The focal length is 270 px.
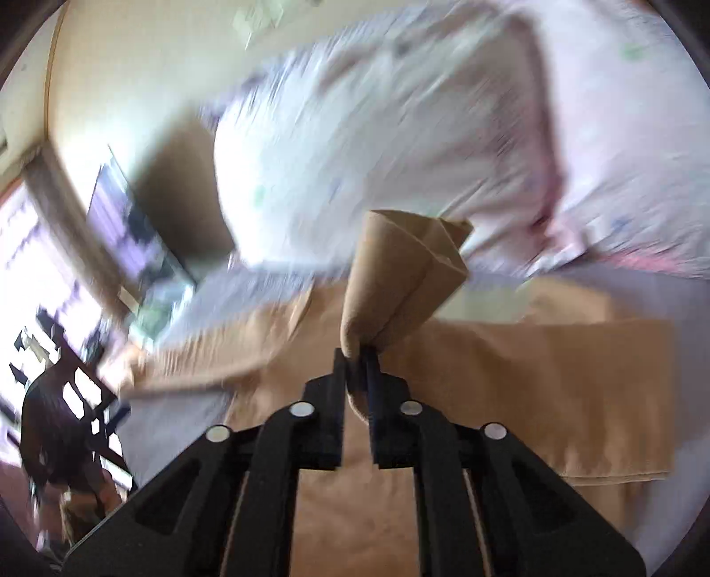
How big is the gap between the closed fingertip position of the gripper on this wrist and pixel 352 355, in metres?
0.016

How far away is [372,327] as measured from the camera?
11.5 cm

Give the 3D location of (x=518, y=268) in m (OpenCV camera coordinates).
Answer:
(0.199, -0.026, 0.283)

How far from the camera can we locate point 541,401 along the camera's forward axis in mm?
169

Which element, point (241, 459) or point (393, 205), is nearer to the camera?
point (241, 459)

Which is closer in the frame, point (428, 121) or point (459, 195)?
point (428, 121)

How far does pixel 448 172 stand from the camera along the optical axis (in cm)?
26.1

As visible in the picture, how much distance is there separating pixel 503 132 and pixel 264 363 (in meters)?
0.380

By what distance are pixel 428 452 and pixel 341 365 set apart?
0.179 ft

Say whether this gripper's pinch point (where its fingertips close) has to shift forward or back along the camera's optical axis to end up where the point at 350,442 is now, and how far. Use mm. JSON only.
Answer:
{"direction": "forward", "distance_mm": 85}

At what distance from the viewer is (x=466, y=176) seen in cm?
25.8

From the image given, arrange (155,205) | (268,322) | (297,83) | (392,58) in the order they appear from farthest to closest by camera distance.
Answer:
(155,205), (268,322), (297,83), (392,58)

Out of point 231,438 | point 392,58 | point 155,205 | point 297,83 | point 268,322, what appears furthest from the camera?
point 155,205

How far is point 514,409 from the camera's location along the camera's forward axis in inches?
6.94

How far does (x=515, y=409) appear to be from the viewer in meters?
0.176

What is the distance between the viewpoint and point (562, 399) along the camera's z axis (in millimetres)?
159

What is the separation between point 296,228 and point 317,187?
0.252 ft

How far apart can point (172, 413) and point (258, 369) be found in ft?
0.662

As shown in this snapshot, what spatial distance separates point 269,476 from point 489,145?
31.3 centimetres

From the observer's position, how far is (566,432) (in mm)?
139

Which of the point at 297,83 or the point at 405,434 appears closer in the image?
the point at 405,434

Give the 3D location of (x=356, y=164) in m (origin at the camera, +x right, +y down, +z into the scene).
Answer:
(0.004, -0.145, 0.290)

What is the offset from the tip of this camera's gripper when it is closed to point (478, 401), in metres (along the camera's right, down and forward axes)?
(0.103, 0.056, 0.065)

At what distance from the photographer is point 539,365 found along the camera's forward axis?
192 millimetres

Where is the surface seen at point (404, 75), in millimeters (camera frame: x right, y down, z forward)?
(55, -229, 218)

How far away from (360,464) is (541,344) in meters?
0.196

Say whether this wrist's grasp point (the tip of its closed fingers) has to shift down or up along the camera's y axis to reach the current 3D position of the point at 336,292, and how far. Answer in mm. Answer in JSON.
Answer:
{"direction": "up", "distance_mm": 33}
